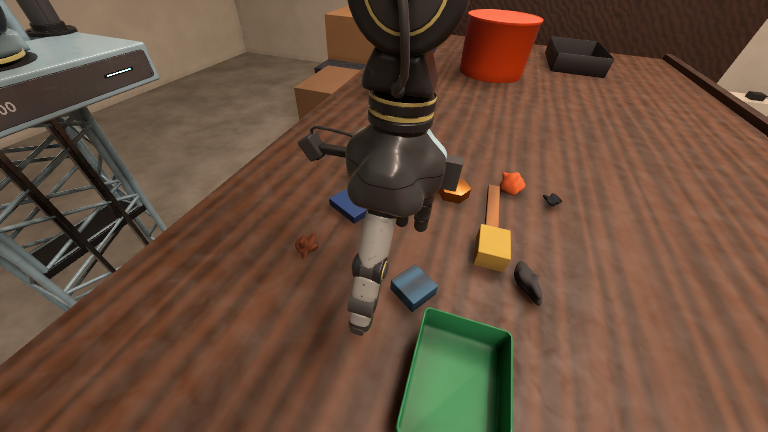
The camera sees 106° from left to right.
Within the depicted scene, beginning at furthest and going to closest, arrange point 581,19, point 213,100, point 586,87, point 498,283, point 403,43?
point 213,100, point 581,19, point 586,87, point 498,283, point 403,43

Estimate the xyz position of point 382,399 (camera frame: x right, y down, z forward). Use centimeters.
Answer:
(-0.2, 25.4, 40.7)

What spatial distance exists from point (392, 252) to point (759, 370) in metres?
0.606

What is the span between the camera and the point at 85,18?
2.580m

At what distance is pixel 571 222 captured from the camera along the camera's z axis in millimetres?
688

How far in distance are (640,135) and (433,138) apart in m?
1.163

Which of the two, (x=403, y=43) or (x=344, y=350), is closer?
(x=403, y=43)

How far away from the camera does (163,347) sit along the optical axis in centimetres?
44.6

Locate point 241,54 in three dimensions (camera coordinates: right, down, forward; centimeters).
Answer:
(-208.9, -236.8, 431.6)

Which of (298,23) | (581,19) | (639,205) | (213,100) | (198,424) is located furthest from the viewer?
(298,23)

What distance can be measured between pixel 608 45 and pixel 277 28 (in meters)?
3.892

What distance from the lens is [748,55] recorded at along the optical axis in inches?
111.99

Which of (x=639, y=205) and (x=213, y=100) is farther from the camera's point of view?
(x=213, y=100)

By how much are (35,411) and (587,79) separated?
204.4 cm

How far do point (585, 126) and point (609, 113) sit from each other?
0.667 feet

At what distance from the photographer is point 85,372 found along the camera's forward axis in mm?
416

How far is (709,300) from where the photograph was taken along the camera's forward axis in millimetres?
546

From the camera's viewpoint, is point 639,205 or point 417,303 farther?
point 639,205

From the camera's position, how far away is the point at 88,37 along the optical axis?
66.2cm

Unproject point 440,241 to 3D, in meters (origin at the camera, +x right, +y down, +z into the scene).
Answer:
(0.120, 0.054, 0.627)

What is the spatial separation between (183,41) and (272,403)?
4422 millimetres

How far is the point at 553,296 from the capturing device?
0.539m

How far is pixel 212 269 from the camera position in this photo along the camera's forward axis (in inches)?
21.73
